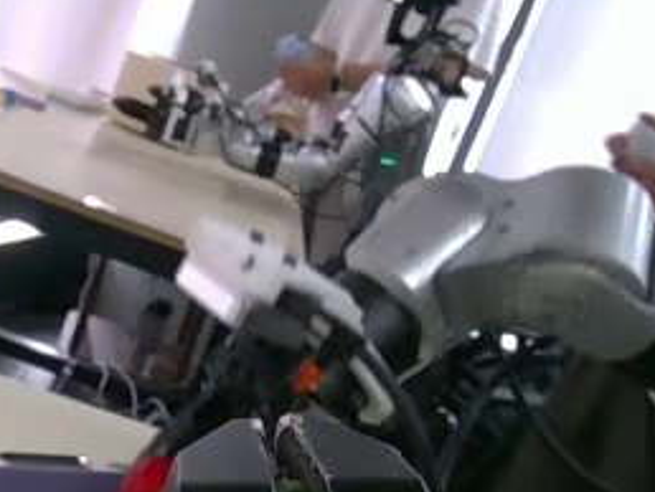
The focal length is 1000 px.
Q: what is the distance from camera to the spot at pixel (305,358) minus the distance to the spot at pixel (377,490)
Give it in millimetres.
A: 275 millimetres
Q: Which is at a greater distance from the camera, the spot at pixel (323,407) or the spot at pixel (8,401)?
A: the spot at pixel (8,401)
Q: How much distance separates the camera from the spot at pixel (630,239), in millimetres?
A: 393 millimetres
